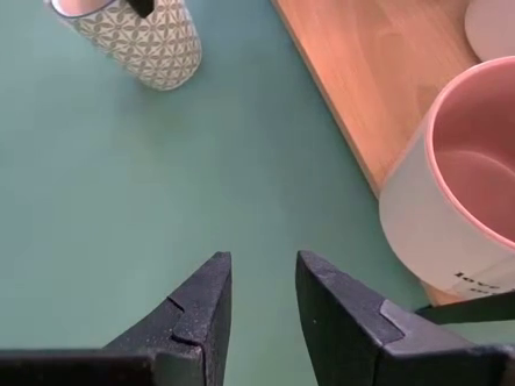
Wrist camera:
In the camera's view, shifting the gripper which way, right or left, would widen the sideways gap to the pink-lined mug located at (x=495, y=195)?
left
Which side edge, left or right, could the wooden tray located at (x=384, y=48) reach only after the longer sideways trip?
left
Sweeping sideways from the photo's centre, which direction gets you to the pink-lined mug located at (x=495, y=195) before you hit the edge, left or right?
right
